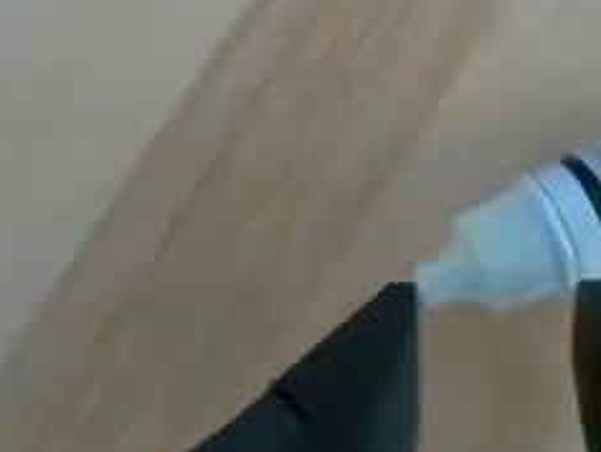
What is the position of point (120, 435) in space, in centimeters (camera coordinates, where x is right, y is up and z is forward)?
(-2.4, -2.9, 12.0)

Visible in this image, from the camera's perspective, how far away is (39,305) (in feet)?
0.406

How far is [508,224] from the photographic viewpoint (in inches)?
4.37

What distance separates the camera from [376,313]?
0.311ft

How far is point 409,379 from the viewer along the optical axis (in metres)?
0.090

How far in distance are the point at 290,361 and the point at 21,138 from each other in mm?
51

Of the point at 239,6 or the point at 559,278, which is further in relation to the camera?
the point at 239,6

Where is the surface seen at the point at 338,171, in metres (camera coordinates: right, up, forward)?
(0.006, 0.008, 0.125)

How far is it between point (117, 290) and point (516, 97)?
0.066 metres

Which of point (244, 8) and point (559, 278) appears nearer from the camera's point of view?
point (559, 278)

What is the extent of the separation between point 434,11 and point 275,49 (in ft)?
0.085

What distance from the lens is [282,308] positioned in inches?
4.80

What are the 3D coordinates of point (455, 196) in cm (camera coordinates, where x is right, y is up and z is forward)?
(2.4, 0.4, 12.4)

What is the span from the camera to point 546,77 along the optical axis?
0.126 m

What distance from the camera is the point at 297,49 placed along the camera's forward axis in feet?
0.423

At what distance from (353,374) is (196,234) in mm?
51

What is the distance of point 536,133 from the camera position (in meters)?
0.125

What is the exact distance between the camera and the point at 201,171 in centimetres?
12.6
